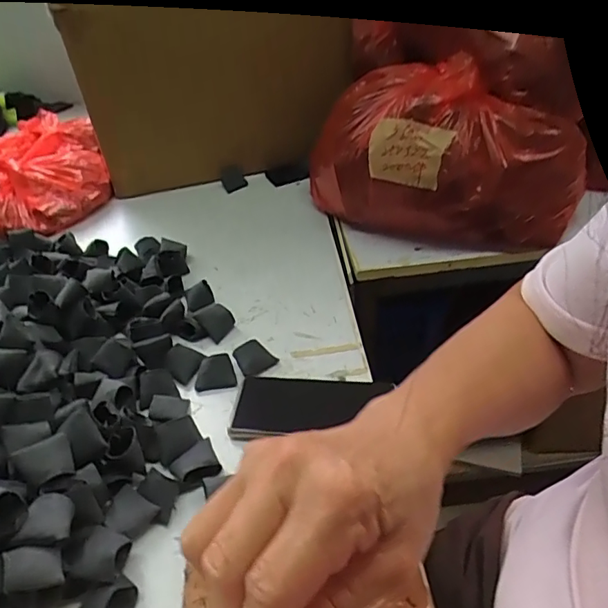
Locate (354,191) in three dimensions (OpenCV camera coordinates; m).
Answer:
(0.070, -0.157, 0.715)

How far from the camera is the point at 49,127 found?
1031 mm

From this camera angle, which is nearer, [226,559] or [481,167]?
[226,559]

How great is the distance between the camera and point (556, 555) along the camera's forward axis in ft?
1.132

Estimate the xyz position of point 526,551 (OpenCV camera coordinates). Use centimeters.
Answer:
(16.4, 18.1, 37.9)

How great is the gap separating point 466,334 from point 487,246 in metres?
0.382

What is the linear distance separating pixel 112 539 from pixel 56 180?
25.70 inches

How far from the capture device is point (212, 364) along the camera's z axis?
555 millimetres

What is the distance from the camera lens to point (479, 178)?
63.0 cm

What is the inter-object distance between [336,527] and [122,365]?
0.455 meters

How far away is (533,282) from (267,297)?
0.391m

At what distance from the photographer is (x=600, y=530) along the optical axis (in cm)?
30.6

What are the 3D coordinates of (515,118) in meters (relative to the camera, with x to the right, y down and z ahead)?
(0.260, -0.228, 0.636)

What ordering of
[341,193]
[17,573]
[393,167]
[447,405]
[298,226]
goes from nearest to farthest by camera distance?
[447,405]
[17,573]
[393,167]
[341,193]
[298,226]

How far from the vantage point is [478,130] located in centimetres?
63.2

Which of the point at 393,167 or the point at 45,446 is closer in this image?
the point at 45,446

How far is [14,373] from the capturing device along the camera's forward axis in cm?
52.6

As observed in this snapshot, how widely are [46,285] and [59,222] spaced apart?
0.259 metres

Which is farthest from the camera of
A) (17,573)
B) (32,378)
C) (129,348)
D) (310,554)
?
(129,348)

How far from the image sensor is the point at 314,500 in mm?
171

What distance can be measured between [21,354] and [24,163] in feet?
1.529

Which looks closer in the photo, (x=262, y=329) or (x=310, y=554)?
(x=310, y=554)

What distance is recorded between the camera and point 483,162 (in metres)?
0.629
